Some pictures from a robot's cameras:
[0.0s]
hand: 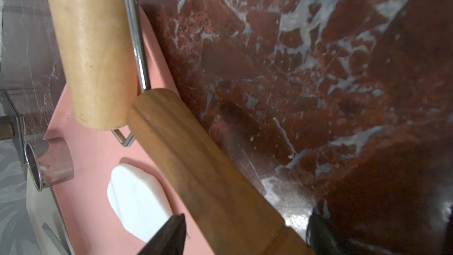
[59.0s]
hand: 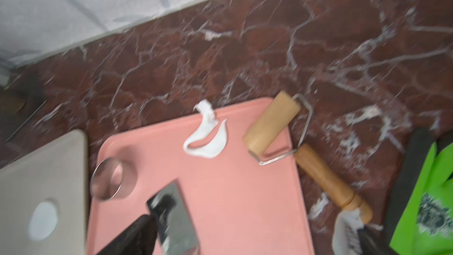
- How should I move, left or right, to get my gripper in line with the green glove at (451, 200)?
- Right.
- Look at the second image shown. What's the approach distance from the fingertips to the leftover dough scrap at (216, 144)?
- About 8.6 inches.
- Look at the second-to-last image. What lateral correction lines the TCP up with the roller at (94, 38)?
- Left 3.1 inches.
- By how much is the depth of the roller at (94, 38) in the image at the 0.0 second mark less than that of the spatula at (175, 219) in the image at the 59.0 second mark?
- 8.8 inches.
